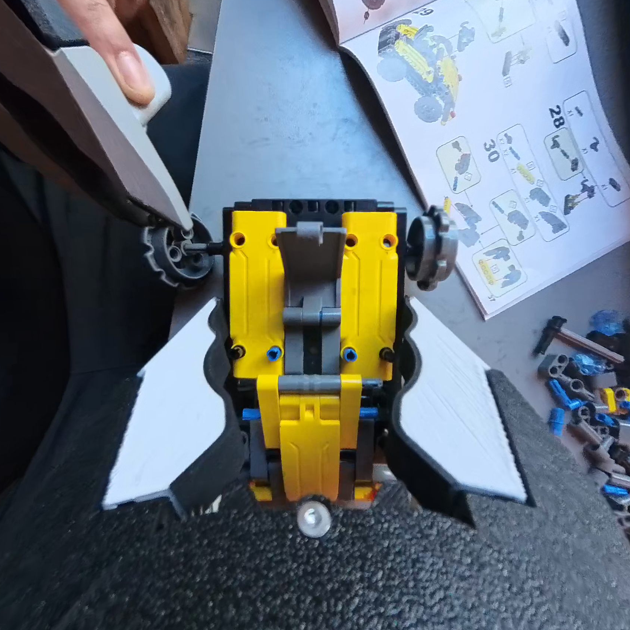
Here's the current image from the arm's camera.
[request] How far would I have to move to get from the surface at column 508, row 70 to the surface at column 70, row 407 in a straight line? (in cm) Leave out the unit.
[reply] 40.1
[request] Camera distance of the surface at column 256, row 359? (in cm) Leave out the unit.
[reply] 12.8
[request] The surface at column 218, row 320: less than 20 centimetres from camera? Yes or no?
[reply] Yes.
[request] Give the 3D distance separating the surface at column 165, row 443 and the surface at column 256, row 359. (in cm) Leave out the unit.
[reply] 6.2
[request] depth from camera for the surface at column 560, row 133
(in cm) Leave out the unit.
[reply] 18.5
